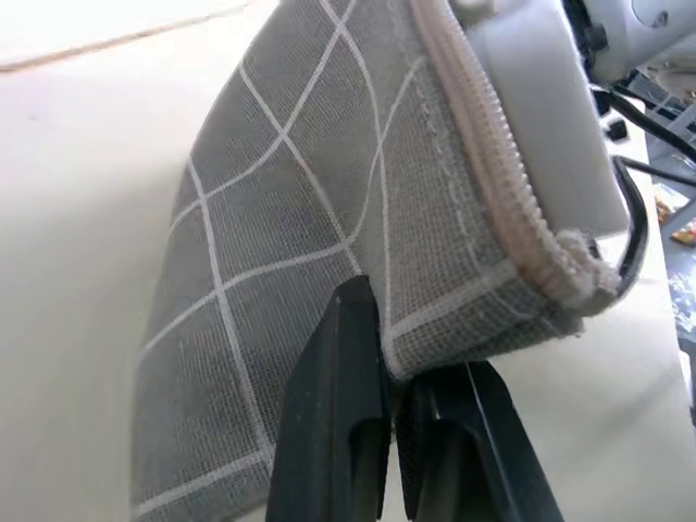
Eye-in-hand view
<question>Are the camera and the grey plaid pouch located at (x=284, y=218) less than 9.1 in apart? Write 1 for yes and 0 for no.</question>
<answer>1</answer>
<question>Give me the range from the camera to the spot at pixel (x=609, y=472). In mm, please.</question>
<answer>169 mm.</answer>
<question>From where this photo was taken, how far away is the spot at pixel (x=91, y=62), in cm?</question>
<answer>24.6 cm.</answer>
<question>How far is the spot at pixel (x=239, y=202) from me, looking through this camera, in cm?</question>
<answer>12.9 cm.</answer>
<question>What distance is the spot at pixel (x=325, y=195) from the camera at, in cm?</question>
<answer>11.5 cm.</answer>
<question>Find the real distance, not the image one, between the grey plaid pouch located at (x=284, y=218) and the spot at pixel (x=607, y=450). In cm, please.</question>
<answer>16.5 cm.</answer>
